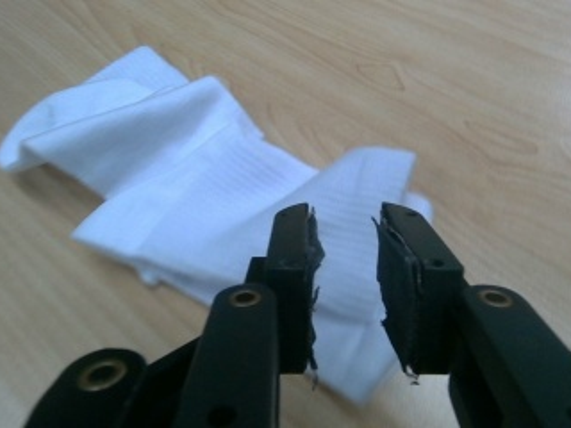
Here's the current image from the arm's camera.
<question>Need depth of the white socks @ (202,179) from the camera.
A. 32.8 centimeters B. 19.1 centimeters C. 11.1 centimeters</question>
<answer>B. 19.1 centimeters</answer>
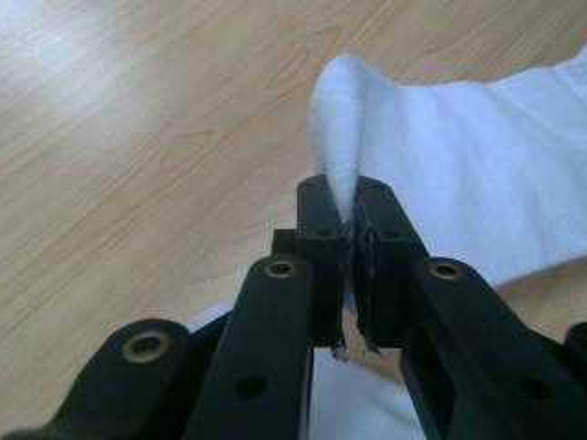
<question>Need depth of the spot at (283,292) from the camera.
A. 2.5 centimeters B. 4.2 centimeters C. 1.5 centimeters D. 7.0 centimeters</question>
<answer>D. 7.0 centimeters</answer>
